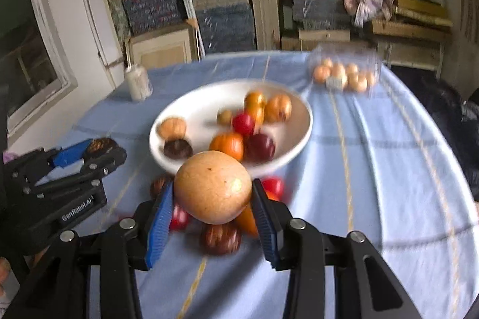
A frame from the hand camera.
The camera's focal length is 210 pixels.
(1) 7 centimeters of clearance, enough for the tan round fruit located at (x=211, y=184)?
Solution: Yes
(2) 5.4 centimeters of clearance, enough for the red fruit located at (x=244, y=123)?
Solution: Yes
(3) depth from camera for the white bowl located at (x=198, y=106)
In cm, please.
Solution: Roughly 41.0 centimeters from the viewpoint.
